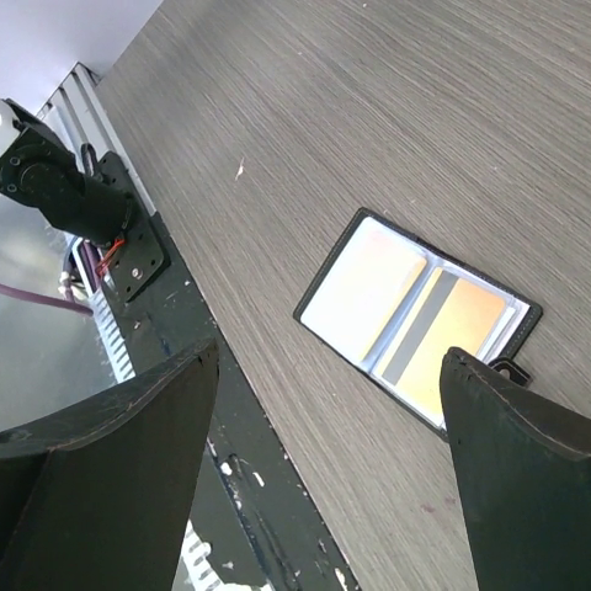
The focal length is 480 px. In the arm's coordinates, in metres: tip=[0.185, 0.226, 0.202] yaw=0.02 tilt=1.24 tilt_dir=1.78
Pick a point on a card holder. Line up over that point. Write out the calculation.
Card holder: at (389, 301)
Going straight down, the gripper lands at: (473, 405)
Error right in the picture: about -0.052 m
Error up in the picture: about 0.075 m
Picture right, in the arm's axes = (cos(yaw), sin(yaw)) = (cos(0.02), sin(0.02)) = (1.000, 0.020)
Picture up, in the arm's axes = (-sin(yaw), cos(yaw)) = (-0.020, 1.000)
Move = error right * picture right + error up * picture up = -0.052 * (1.000, 0.020) + 0.075 * (-0.020, 1.000) = (-0.053, 0.074) m
New position = tip + move = (0.185, 0.226) + (-0.053, 0.074) = (0.132, 0.300) m
Distance to move = sqrt((-0.053)^2 + 0.074^2) = 0.091 m
Lined up before the move (within 0.02 m)? 0.091 >= 0.02, so no
